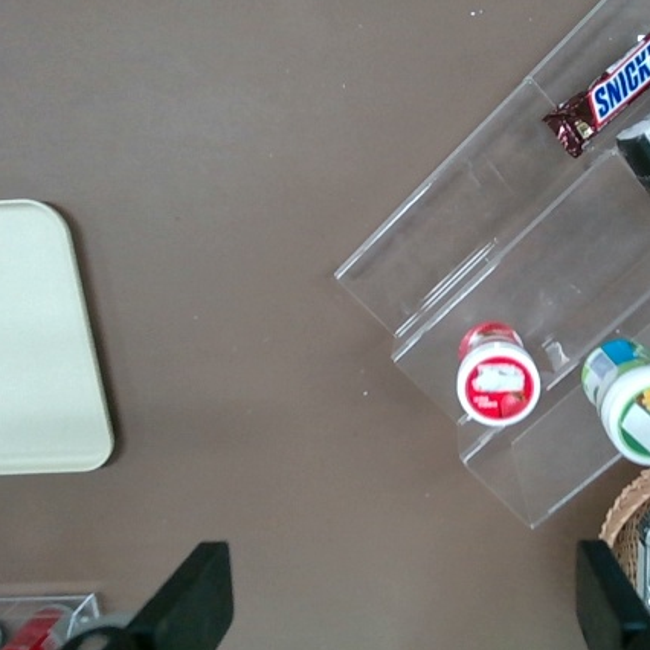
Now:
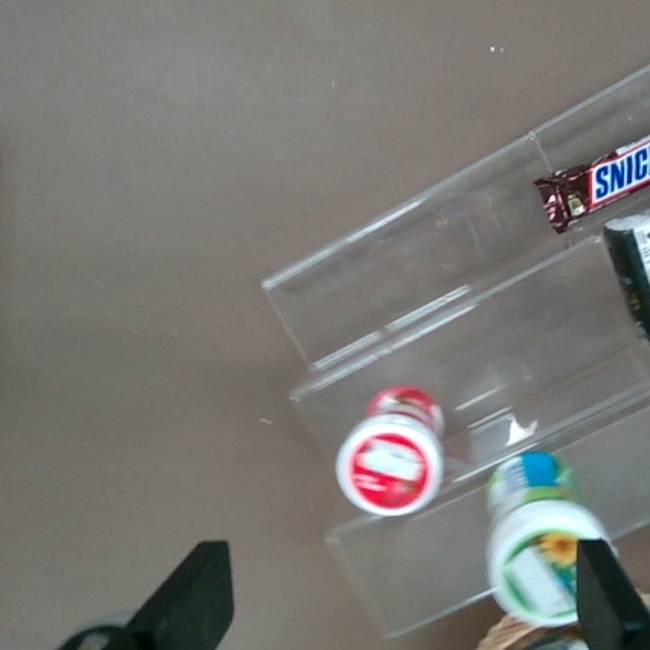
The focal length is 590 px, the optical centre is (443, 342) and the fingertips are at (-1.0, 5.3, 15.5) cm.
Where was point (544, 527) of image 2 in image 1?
[641, 388]
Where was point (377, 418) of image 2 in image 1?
[474, 350]
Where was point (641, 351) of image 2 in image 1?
out of view
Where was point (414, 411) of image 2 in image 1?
[501, 337]
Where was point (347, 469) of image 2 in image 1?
[464, 396]
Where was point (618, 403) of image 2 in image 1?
out of view
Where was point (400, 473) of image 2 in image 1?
[508, 387]
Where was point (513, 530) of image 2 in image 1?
[616, 398]
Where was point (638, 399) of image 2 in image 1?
out of view
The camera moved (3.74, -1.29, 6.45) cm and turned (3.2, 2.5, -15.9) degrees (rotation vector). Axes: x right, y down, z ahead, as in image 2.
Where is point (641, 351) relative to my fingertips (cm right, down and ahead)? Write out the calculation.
Same point in image 1: out of view, so can't triangulate
Depth by eye ≈ 38.0 cm
Right of the camera = (x - centre x) * depth / focal length = (641 - 443) * 38.0 / 590 = 12.8 cm
Down from the camera = (y - centre y) * depth / focal length = (351 - 342) * 38.0 / 590 = 0.6 cm
From the fingertips = (right, down, depth) - fingertips = (12.8, 0.6, 38.0) - (-1.0, 5.3, 15.5) = (13.8, -4.7, 22.5) cm
Would the fingertips close on that exact spot? no
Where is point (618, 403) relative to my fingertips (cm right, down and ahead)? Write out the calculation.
Same point in image 1: out of view, so can't triangulate
Depth by eye ≈ 33.5 cm
Right of the camera = (x - centre x) * depth / focal length = (618 - 443) * 33.5 / 590 = 9.9 cm
Down from the camera = (y - centre y) * depth / focal length = (403 - 342) * 33.5 / 590 = 3.5 cm
From the fingertips = (right, down, depth) - fingertips = (9.9, 3.5, 33.5) - (-1.0, 5.3, 15.5) = (10.9, -1.8, 18.0) cm
Would the fingertips close on that exact spot? no
